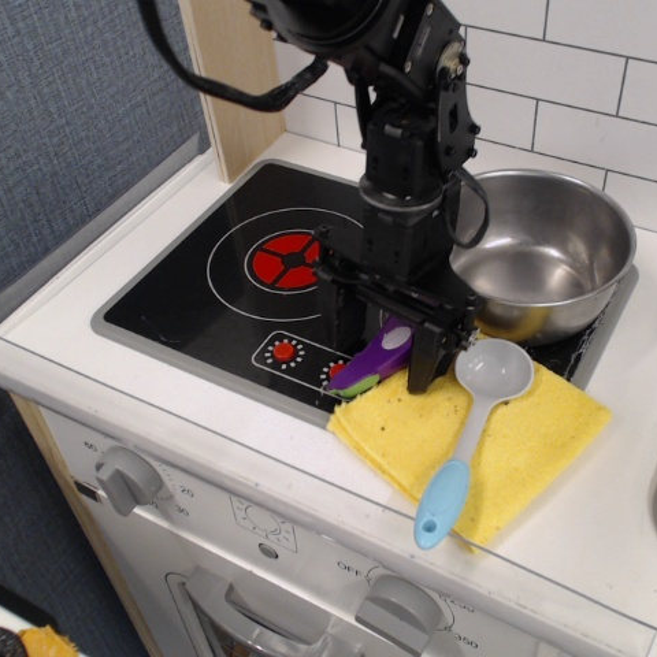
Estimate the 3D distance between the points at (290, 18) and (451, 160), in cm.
12.1
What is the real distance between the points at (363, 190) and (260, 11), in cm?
10.7
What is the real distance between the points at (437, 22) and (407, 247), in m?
0.109
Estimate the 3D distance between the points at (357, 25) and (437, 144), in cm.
9.5
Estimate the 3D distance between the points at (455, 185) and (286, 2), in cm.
15.8
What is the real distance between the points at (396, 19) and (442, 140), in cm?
6.5
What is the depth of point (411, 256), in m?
0.401
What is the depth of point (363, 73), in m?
0.331
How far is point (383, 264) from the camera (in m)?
0.410
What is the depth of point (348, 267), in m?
0.445
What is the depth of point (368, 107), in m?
0.376
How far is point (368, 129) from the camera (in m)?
0.370
